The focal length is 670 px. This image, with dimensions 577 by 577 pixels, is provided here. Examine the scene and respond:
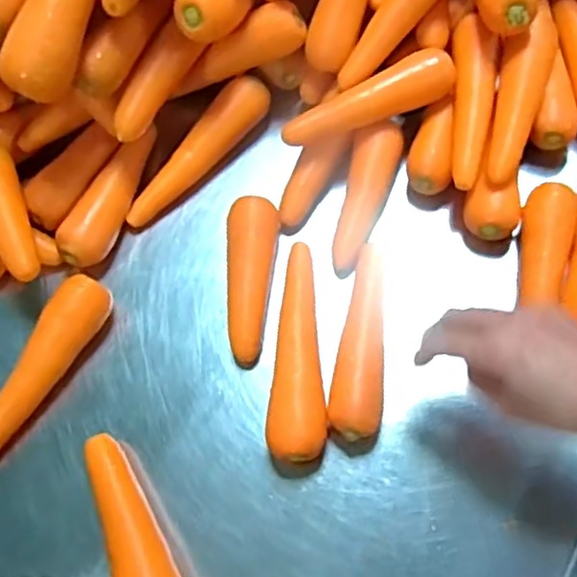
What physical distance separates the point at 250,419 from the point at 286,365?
57 mm

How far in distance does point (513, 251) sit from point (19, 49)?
1.442 feet

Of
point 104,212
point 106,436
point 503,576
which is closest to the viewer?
point 503,576

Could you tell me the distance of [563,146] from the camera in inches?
22.89

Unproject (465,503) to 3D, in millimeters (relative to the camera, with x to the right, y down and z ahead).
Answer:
(138, 168, 512)

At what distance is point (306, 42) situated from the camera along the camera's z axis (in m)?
0.609

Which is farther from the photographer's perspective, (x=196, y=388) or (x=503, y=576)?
(x=196, y=388)

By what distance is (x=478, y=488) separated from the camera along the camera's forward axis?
514 millimetres

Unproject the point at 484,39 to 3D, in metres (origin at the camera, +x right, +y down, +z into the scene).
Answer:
(0.178, -0.226, 0.588)

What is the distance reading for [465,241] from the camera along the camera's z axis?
23.60 inches

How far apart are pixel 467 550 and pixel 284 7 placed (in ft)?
1.582

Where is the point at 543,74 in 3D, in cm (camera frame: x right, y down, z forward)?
(23.2, -19.5, 58.6)

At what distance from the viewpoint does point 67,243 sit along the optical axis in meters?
0.595

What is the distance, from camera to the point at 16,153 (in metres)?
0.640

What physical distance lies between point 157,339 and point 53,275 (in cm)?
12.0

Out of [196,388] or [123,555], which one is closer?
[123,555]

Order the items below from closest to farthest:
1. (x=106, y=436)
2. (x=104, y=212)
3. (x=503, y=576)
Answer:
(x=503, y=576) < (x=106, y=436) < (x=104, y=212)

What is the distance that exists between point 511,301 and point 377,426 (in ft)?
0.551

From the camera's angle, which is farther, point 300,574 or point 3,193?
point 3,193

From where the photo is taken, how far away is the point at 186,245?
0.625 meters

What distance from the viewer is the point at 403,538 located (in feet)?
1.669

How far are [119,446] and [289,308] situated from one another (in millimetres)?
176

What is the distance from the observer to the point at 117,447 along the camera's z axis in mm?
544
